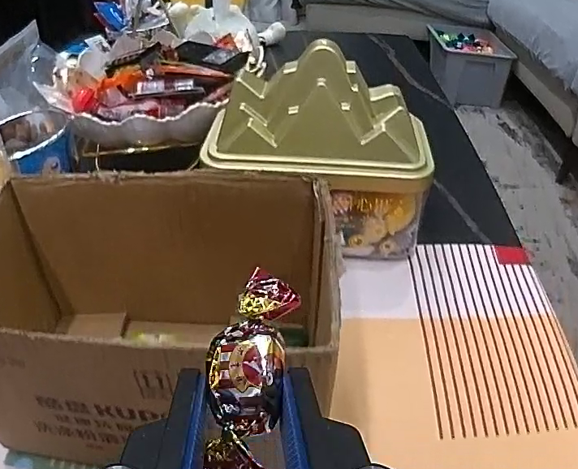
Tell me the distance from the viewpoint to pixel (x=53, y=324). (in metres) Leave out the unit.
0.39
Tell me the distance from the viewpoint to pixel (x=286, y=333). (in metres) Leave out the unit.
0.39
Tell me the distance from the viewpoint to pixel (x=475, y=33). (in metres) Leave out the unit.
1.71
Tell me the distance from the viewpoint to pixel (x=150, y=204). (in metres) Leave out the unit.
0.33
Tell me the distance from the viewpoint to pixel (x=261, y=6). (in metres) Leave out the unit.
2.40
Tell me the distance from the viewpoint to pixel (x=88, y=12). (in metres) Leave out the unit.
2.25
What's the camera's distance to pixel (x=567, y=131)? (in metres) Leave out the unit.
1.23
